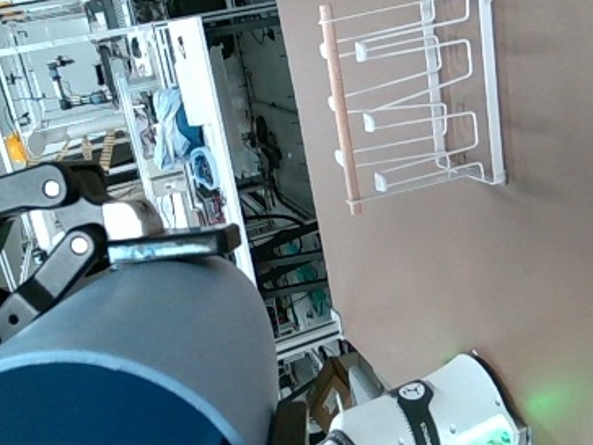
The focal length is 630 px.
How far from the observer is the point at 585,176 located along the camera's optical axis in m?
0.64

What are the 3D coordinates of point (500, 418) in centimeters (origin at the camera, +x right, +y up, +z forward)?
(29.6, -28.3, 91.1)

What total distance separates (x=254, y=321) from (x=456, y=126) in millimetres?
722

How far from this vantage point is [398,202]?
1096 mm

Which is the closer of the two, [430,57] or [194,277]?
[194,277]

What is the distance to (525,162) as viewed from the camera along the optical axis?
0.73 m

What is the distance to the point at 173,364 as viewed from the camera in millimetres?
126

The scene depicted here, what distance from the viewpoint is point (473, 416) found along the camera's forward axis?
920 millimetres

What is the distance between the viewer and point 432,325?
110.0cm

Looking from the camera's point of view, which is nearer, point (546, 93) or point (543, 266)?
point (546, 93)

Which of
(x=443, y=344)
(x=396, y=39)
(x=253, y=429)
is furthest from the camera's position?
(x=443, y=344)

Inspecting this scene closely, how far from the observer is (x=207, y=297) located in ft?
0.54

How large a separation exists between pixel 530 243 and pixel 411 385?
33.9 cm

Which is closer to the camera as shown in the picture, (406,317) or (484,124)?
(484,124)

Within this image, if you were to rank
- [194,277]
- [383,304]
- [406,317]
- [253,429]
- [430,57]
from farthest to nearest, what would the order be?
[383,304], [406,317], [430,57], [194,277], [253,429]

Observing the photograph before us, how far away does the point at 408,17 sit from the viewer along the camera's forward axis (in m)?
0.89

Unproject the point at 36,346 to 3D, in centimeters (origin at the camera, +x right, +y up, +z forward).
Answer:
(-5.0, -2.4, 12.2)

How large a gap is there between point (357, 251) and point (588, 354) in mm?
690

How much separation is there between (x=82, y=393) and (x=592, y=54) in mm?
567

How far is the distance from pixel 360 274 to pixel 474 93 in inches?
26.25

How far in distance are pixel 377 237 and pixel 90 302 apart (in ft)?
3.62

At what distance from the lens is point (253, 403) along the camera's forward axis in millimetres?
140

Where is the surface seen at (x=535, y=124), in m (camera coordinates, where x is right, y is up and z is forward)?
(0.266, 0.109, 0.694)
